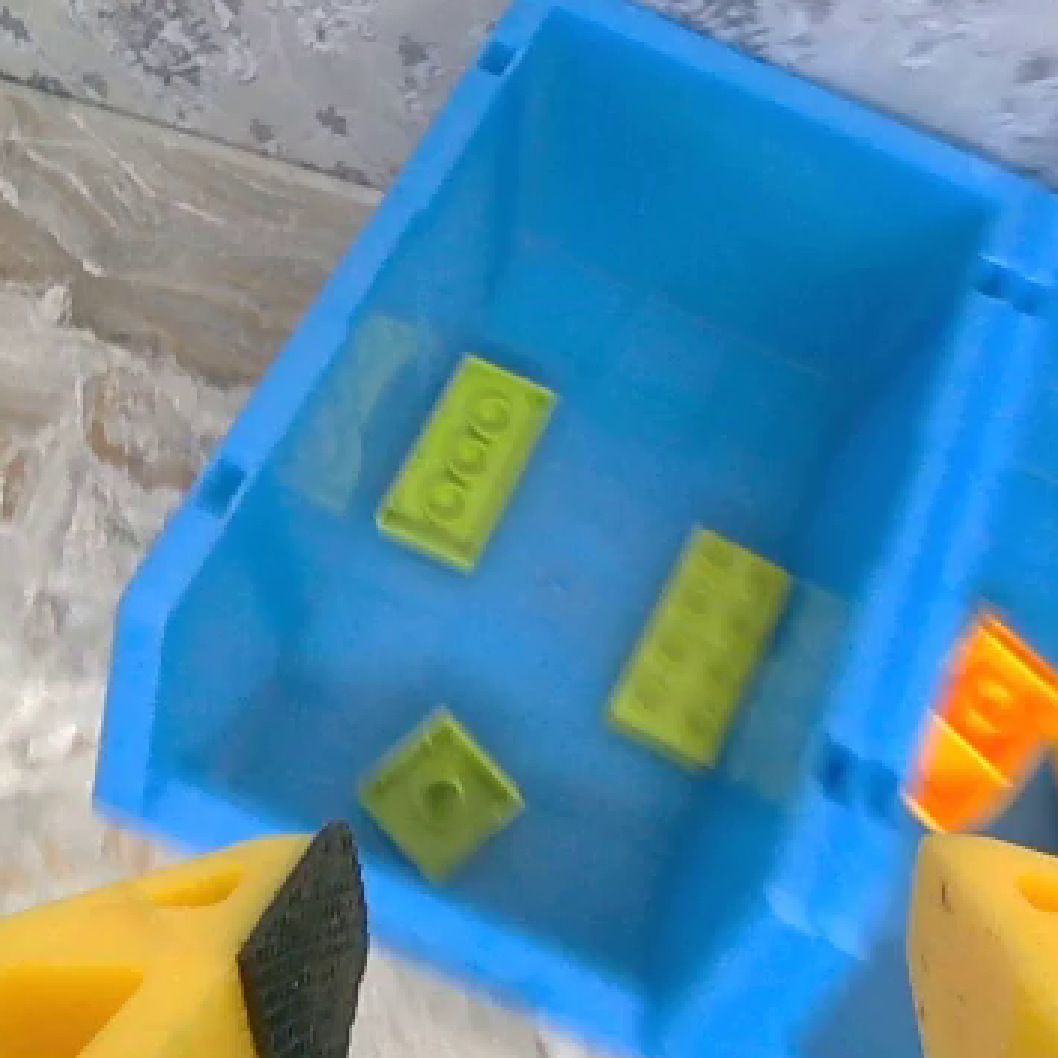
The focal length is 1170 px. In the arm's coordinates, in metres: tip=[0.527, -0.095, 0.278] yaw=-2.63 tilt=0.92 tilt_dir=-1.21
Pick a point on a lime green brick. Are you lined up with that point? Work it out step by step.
Lime green brick: at (439, 800)
Spot straight below the gripper: (451, 1000)
Error right in the picture ≈ -0.008 m
Error up in the picture ≈ 0.048 m
Picture right, in the arm's axes = (cos(yaw), sin(yaw)) = (cos(-2.63), sin(-2.63)) = (-0.872, -0.490)
Picture up, in the arm's axes = (-sin(yaw), cos(yaw)) = (0.490, -0.872)
Move = error right × picture right + error up × picture up = -0.008 × (-0.872, -0.490) + 0.048 × (0.490, -0.872) = (0.030, -0.038) m
Target = tip + move = (0.527, -0.095) + (0.030, -0.038) = (0.557, -0.133) m
Distance to move = √(0.030² + (-0.038)²) = 0.048 m
Lined up (within 0.02 m)? 0.048 ≥ 0.02, so no
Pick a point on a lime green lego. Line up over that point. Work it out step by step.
Lime green lego: at (439, 511)
Spot straight below the gripper: (451, 1000)
Error right in the picture ≈ -0.013 m
Error up in the picture ≈ 0.136 m
Picture right, in the arm's axes = (cos(yaw), sin(yaw)) = (cos(-2.63), sin(-2.63)) = (-0.872, -0.490)
Picture up, in the arm's axes = (-sin(yaw), cos(yaw)) = (0.490, -0.872)
Move = error right × picture right + error up × picture up = -0.013 × (-0.872, -0.490) + 0.136 × (0.490, -0.872) = (0.078, -0.112) m
Target = tip + move = (0.527, -0.095) + (0.078, -0.112) = (0.605, -0.207) m
Distance to move = √(0.078² + (-0.112)²) = 0.136 m
Lined up to begin with (within 0.02 m)? 0.136 ≥ 0.02, so no
